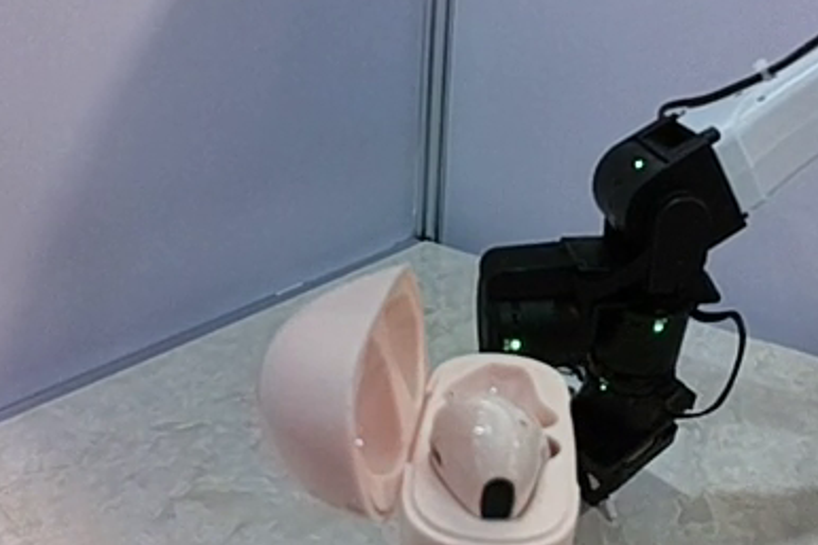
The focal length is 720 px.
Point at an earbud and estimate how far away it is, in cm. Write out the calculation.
Position in the image: (490, 450)
Edge pixels: (432, 426), (536, 479)
Size in pixels = √((536 - 432)² + (479 - 426)²) = 117 px
Real size ≈ 1.3 cm
Distance = focal length × real size / size in pixels = 720 × 1.3 / 117 = 8.0 cm
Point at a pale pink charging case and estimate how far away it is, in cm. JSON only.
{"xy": [348, 397], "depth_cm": 7.3}
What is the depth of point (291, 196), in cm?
84.2
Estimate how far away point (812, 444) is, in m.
0.589
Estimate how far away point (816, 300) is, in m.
0.800
